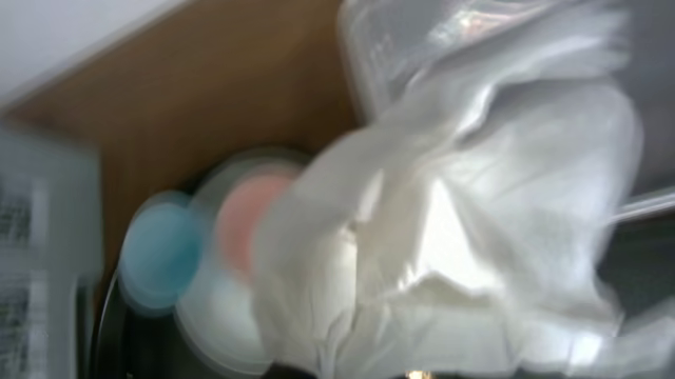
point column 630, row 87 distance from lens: 9.7 inches
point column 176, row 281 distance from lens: 9.5 inches
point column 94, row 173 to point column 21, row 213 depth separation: 3.1 inches
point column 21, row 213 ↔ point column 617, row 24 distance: 21.1 inches
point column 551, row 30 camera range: 10.6 inches
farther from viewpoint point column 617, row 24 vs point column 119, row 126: Point column 119, row 126
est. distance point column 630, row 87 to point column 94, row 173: 20.6 inches
